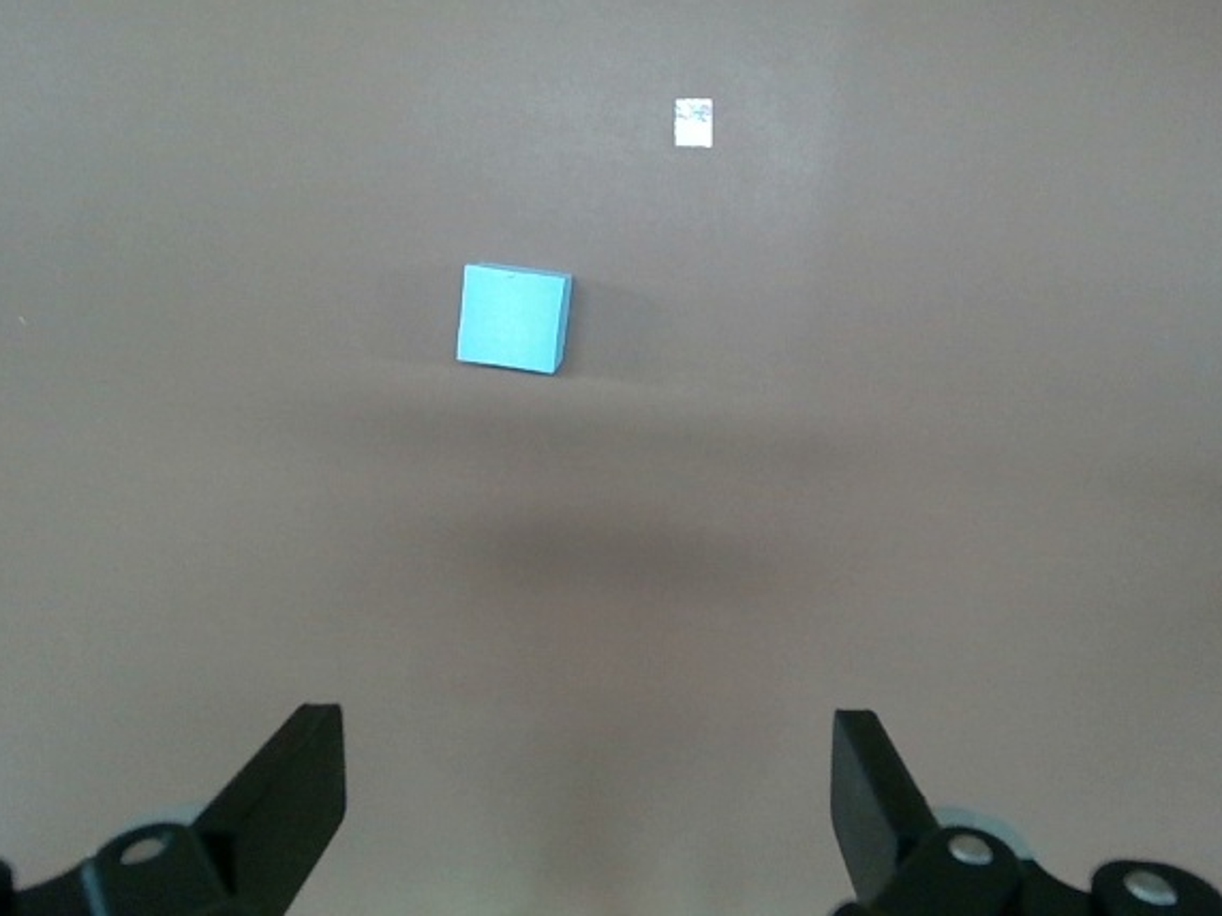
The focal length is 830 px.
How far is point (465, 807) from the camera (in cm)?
64.3
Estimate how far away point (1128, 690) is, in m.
0.62
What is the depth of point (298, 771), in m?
0.13
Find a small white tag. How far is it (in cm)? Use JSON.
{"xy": [692, 112], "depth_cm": 53.6}
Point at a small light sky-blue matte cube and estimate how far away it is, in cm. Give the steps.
Position in the image: (516, 307)
Edge pixels: (461, 312), (566, 324)
Span in the image = sqrt((566 - 461)**2 + (324 - 312)**2) = 106 px
Real span ~ 6.5 cm
Distance from the camera = focal length * real span / span in the image = 830 * 6.5 / 106 = 50.9 cm
